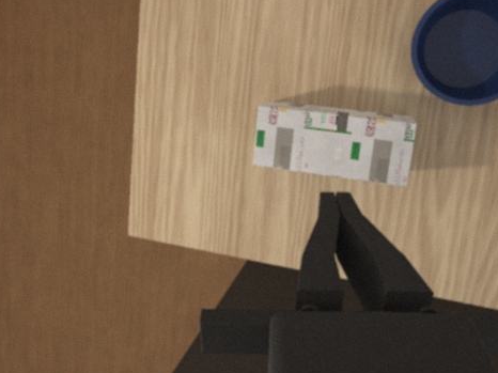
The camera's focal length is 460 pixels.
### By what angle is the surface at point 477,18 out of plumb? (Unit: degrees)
Approximately 90°

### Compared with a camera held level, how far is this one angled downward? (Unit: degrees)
Approximately 70°

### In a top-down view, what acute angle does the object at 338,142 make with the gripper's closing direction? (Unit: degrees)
Approximately 4°

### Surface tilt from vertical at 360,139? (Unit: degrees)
Approximately 90°

